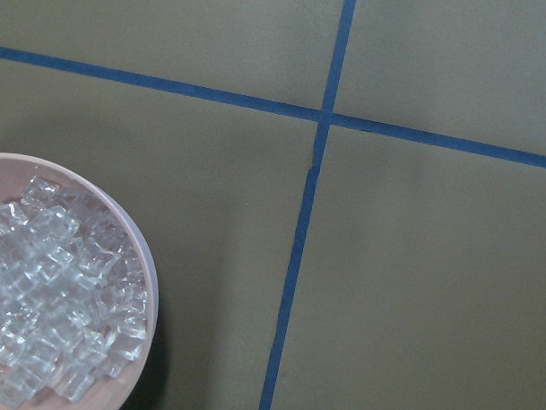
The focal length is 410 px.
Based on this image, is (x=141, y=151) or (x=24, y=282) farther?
(x=141, y=151)

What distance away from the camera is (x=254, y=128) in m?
0.358

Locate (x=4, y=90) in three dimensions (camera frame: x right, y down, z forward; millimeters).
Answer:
(-235, -101, 362)

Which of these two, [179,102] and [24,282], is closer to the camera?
[24,282]

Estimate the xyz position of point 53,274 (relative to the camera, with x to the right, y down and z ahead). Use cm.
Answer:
(-16.2, 5.2, 30.6)

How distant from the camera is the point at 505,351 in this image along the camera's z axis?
356 mm

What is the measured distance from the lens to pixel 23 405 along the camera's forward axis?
31.4cm

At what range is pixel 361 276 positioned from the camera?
14.09 inches

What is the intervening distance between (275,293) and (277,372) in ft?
0.225

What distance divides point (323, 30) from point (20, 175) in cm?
26.7

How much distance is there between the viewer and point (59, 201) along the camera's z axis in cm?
31.7

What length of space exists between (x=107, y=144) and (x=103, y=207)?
75 millimetres

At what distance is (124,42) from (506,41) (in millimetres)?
329

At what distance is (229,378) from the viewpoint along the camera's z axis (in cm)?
36.0

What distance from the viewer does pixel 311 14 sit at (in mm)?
357

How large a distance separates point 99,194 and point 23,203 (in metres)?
0.093

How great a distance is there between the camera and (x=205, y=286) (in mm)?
360

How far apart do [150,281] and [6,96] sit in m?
0.232

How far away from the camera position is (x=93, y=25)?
36.0 cm

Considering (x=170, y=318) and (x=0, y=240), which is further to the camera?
(x=170, y=318)

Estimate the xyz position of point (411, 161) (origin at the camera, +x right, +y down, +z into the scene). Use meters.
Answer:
(0.119, -0.038, 0.356)
